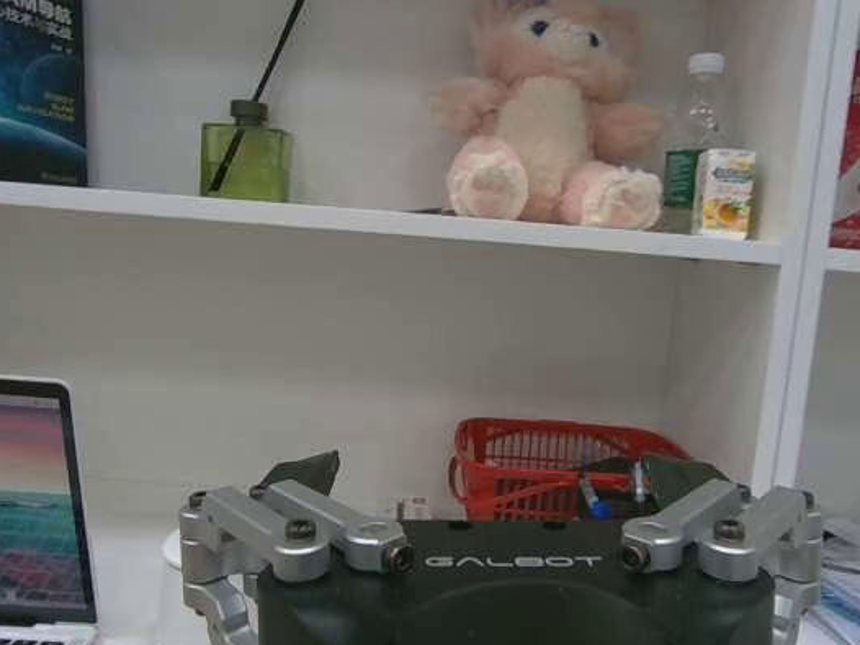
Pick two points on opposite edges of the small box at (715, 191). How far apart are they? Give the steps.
True size ~ 4.8 cm
Edges: (695, 190), (752, 195)
Size in the image = sqrt((752 - 695)**2 + (195 - 190)**2) = 57 px
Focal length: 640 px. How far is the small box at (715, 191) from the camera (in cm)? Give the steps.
Depth = focal length * true size / size in the image = 640 * 4.8 / 57 = 53.9 cm
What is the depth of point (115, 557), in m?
0.609
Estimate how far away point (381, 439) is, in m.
0.785
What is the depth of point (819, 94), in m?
0.513
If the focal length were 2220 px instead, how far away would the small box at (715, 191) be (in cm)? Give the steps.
Depth = focal length * true size / size in the image = 2220 * 4.8 / 57 = 186.9 cm
